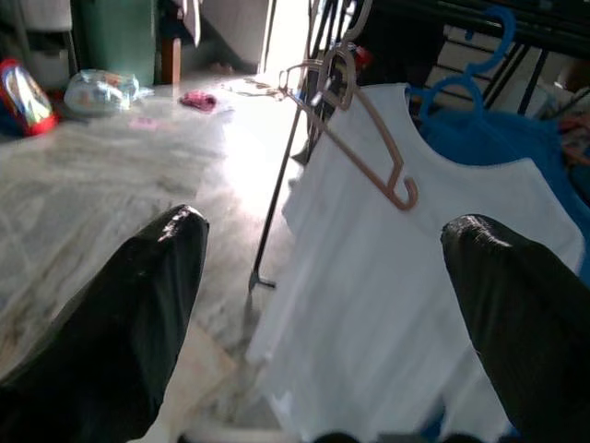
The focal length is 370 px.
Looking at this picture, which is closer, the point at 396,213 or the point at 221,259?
the point at 396,213

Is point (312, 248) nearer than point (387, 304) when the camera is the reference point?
No

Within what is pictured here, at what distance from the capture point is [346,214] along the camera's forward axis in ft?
1.944

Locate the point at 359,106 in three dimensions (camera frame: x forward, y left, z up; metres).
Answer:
(0.535, -0.095, 0.156)

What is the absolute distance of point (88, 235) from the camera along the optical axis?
125.1cm

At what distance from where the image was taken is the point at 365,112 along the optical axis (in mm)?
529

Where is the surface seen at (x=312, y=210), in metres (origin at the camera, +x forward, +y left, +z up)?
(0.685, -0.036, 0.011)

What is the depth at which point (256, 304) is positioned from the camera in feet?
3.818

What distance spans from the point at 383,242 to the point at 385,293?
0.249 ft

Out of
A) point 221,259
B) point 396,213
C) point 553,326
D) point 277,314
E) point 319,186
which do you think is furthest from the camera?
point 221,259

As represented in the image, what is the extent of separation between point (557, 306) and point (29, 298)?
123.2 centimetres

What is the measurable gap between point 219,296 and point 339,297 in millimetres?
621

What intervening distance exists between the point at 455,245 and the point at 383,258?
0.451 m

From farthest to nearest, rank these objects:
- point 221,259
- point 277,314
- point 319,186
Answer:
point 221,259
point 277,314
point 319,186

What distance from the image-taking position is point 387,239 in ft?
1.722

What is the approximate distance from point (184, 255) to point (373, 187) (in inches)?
18.64

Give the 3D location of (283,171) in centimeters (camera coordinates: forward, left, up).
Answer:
(112.0, 2.9, 13.5)

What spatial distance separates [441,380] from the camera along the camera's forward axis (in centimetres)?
48.9

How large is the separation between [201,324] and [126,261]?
3.475 feet

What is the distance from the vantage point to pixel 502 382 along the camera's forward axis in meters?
0.079

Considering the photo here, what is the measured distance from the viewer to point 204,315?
109.1 centimetres

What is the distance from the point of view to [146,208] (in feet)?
4.700

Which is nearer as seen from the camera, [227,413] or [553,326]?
[553,326]
